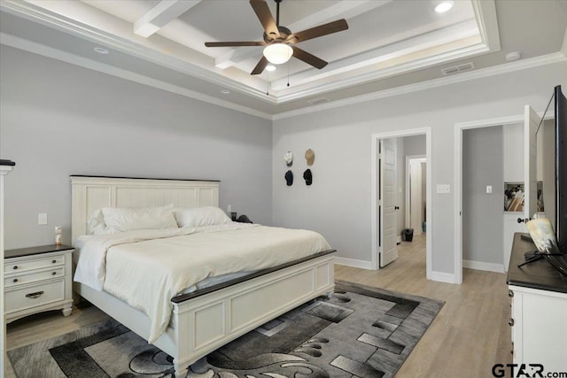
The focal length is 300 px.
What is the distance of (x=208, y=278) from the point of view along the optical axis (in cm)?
221

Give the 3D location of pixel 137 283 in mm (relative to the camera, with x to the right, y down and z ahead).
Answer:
(-1076, 700, 2221)

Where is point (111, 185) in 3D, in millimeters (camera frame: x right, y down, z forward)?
(-2087, -43, 3645)

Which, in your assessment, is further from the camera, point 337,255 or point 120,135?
point 337,255

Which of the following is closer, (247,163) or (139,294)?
(139,294)

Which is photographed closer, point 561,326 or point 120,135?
point 561,326

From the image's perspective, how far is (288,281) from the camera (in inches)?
115

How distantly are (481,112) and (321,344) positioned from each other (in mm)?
3493

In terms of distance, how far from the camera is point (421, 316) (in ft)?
9.77

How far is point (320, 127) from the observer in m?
5.39

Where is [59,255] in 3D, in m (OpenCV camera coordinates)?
(-2.23, 0.66, 2.99)

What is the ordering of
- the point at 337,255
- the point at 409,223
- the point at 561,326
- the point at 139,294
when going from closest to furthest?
the point at 561,326 < the point at 139,294 < the point at 337,255 < the point at 409,223

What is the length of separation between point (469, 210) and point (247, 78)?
13.8 feet

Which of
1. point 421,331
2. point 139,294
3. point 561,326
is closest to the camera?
point 561,326

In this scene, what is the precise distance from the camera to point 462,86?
4012mm

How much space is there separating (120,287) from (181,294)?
2.36ft

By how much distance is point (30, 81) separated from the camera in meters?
3.14

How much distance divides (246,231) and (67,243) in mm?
1997

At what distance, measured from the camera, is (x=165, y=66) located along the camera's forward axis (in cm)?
369

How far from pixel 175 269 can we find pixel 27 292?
1840 millimetres

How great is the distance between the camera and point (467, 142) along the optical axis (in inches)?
192

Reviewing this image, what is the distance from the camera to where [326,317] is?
2.98m

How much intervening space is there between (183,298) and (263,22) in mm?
2213
